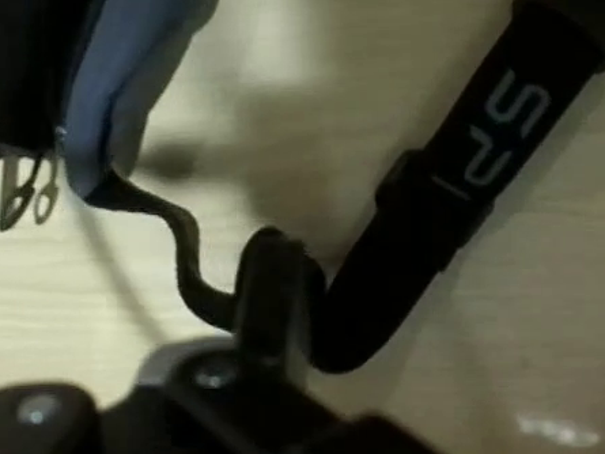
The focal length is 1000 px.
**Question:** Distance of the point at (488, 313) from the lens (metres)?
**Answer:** Roughly 0.323 metres.

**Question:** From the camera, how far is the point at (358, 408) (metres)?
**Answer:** It's 0.347 metres away.

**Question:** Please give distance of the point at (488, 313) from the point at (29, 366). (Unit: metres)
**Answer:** My estimate is 0.160 metres.

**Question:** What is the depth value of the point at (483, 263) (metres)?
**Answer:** 0.315 metres from the camera.

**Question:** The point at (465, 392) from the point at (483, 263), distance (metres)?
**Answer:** It's about 0.051 metres.

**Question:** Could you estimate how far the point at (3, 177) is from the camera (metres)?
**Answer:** Around 0.321 metres.

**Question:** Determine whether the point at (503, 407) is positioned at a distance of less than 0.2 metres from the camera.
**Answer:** No.

